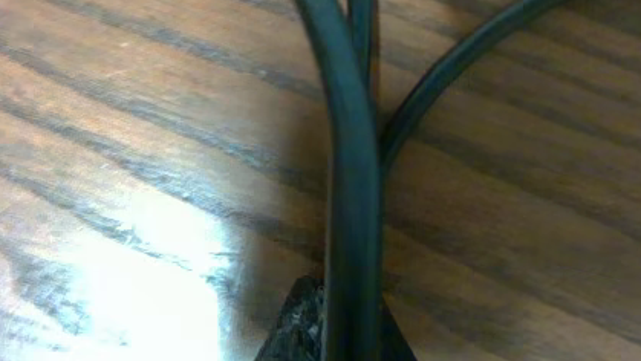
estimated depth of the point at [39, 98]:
10 centimeters.
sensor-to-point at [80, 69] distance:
10 centimeters.
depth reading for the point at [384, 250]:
10 centimeters.
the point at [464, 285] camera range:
10 centimeters.
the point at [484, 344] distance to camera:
10 centimeters.
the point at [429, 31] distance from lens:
9 centimeters.
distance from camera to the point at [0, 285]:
10 centimeters.
